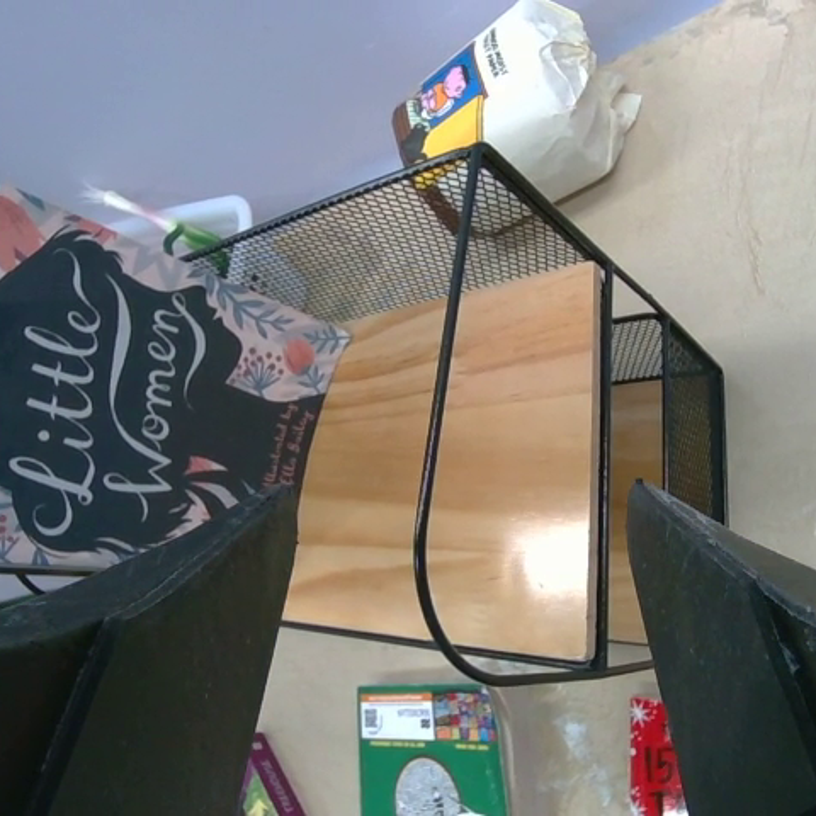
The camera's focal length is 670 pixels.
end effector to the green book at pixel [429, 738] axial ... 3.3 cm
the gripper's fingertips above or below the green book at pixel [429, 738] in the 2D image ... above
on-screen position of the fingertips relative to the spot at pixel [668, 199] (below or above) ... below
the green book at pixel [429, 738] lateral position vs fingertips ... 2.1 cm to the left
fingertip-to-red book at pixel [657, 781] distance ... 27.8 cm
